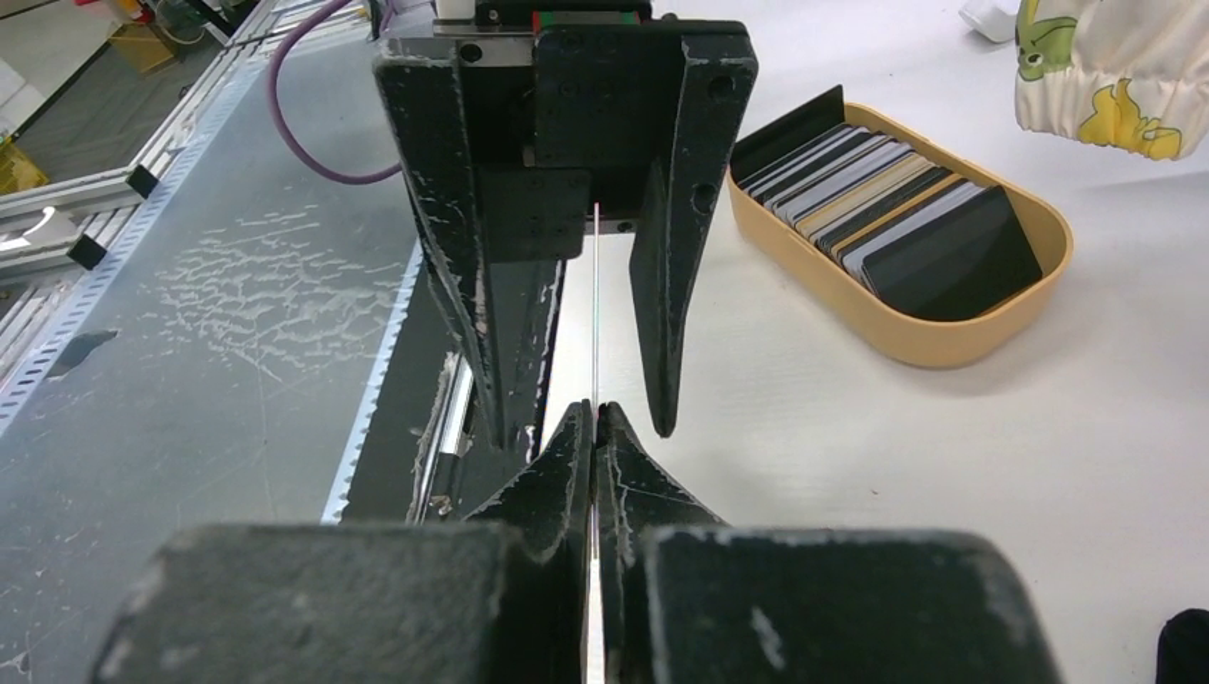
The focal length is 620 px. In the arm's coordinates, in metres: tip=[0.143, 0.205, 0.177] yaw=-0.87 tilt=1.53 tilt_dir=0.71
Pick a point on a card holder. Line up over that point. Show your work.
Card holder: at (938, 298)
Going straight down, the gripper lands at: (692, 597)
Error right in the image ≈ 0.139 m
Error up in the image ≈ 0.130 m
Image right, in the arm's axes = (cos(yaw), sin(yaw)) = (cos(-0.87), sin(-0.87)) = (0.645, -0.764)
Image up, in the arm's axes = (-sin(yaw), cos(yaw)) = (0.764, 0.645)
Move = error right × image right + error up × image up = 0.139 × (0.645, -0.764) + 0.130 × (0.764, 0.645) = (0.189, -0.022) m
New position = tip + move = (0.143, 0.205) + (0.189, -0.022) = (0.332, 0.183) m
Length of the move = √(0.189² + (-0.022)²) = 0.190 m
Lined up to begin with (within 0.02 m)? 0.190 ≥ 0.02, so no
